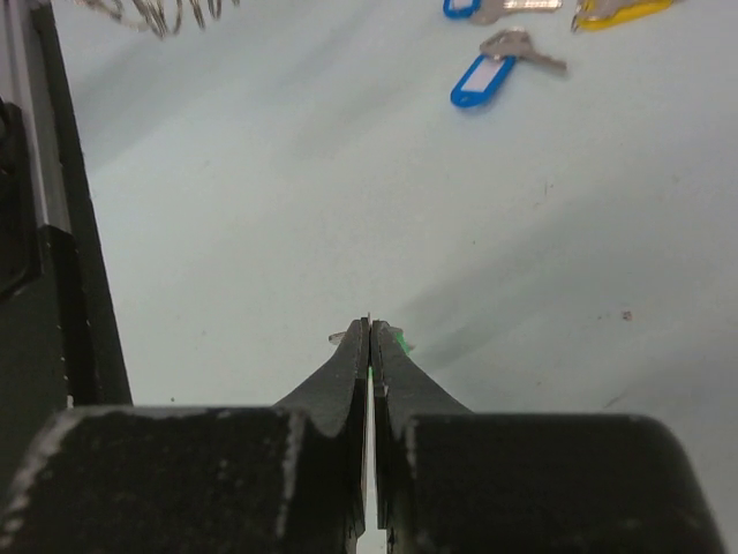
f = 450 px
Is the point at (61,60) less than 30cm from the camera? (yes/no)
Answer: no
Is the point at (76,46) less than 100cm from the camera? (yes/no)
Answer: yes
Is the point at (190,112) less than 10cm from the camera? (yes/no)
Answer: no
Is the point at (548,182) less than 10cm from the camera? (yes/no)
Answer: no
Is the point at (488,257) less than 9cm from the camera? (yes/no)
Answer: no
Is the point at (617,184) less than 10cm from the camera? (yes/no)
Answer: no
